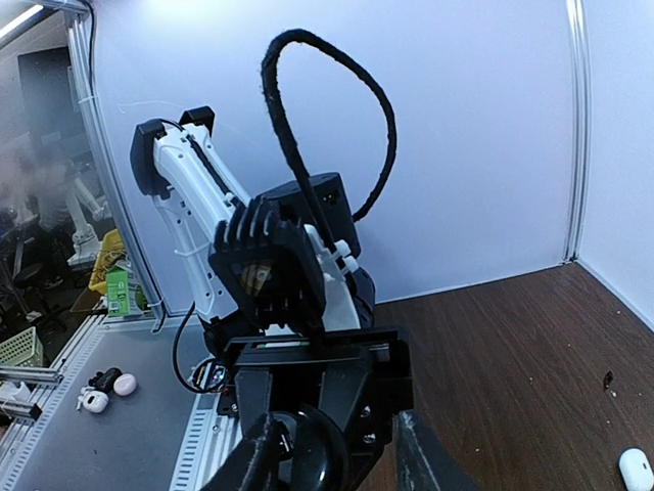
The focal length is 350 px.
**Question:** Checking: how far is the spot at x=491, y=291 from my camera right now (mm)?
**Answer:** 663mm

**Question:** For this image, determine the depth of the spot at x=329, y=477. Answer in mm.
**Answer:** 93mm

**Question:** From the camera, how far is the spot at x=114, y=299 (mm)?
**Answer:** 742mm

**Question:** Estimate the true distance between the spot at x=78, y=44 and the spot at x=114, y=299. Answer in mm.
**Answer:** 595mm

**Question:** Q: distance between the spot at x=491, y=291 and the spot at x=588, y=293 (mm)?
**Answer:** 219mm

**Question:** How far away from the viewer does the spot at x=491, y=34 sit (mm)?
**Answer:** 533mm

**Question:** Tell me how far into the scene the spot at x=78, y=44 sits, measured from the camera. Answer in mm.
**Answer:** 478mm

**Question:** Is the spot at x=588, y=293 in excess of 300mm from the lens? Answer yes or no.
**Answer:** yes

